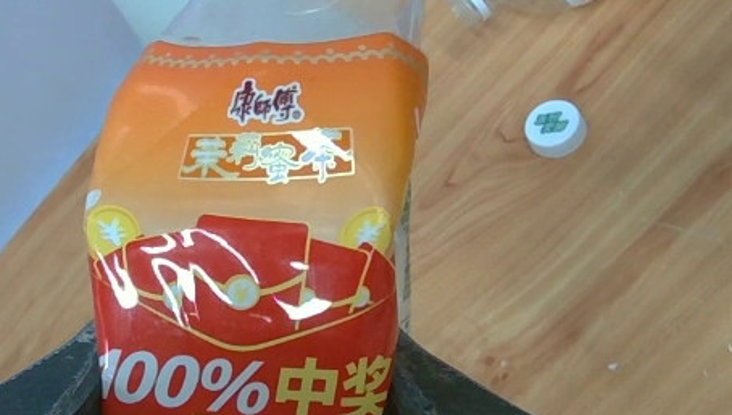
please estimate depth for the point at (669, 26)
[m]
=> Roughly 0.401 meters.
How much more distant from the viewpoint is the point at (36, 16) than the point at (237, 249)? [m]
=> 0.474 meters.
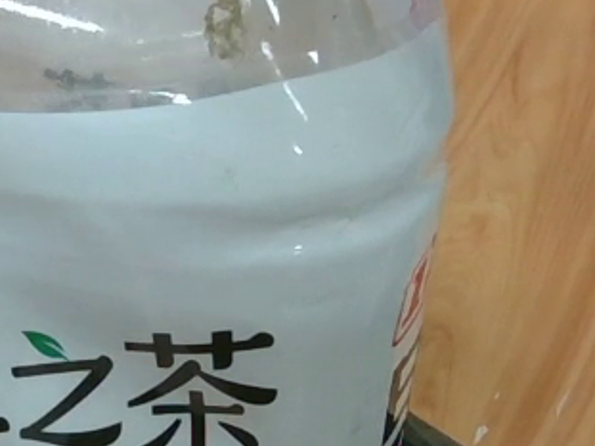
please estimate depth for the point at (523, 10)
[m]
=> Roughly 0.392 meters.
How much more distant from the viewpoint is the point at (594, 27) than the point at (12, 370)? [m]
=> 0.298 meters.
